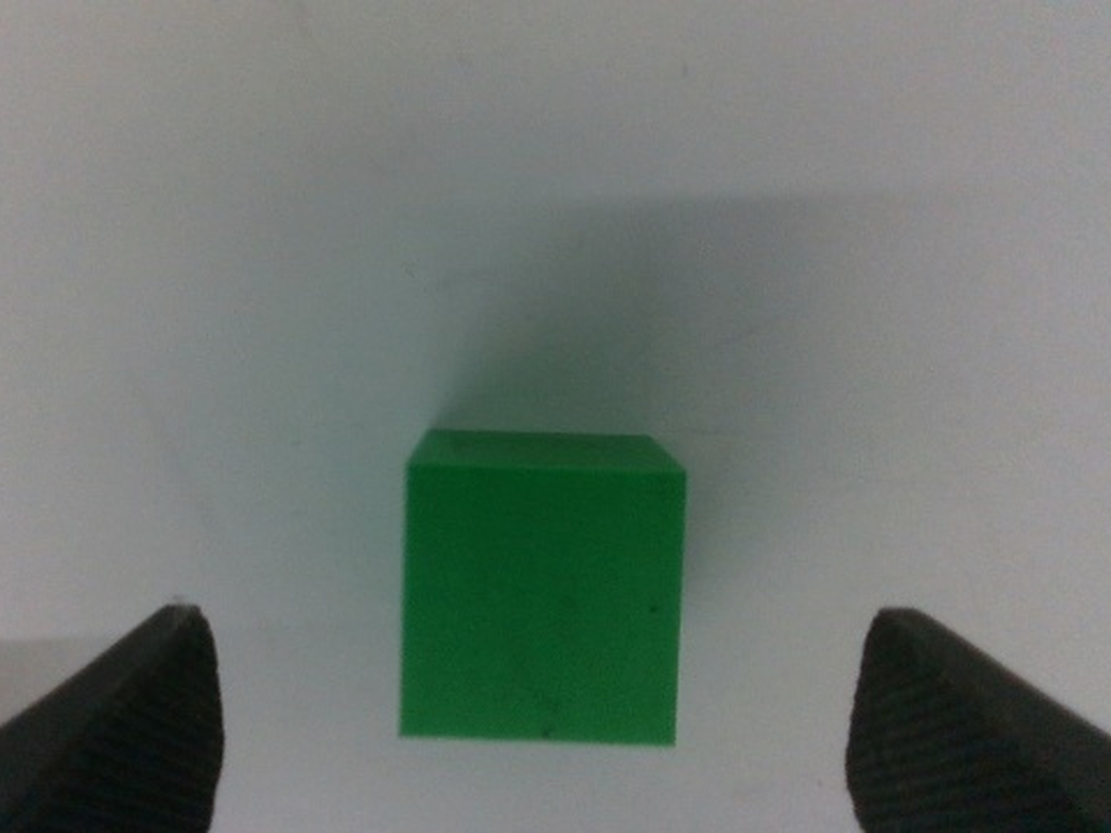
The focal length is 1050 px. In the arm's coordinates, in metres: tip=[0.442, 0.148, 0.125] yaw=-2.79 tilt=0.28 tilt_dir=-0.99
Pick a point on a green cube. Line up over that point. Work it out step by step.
Green cube: at (545, 510)
Spot straight below the gripper: (537, 568)
Gap right in the picture ≈ 0.002 m
Gap up in the picture ≈ 0.010 m
Picture right, in the arm's axes = (cos(yaw), sin(yaw)) = (cos(-2.79), sin(-2.79)) = (-0.939, -0.344)
Picture up, in the arm's axes = (-sin(yaw), cos(yaw)) = (0.344, -0.939)
Move = gap right × picture right + gap up × picture up = 0.002 × (-0.939, -0.344) + 0.010 × (0.344, -0.939) = (0.002, -0.010) m
Target = tip + move = (0.442, 0.148) + (0.002, -0.010) = (0.444, 0.138) m
Distance to move = √(0.002² + (-0.010)²) = 0.010 m
Lined up already (within 0.02 m)? 0.010 < 0.02, so yes
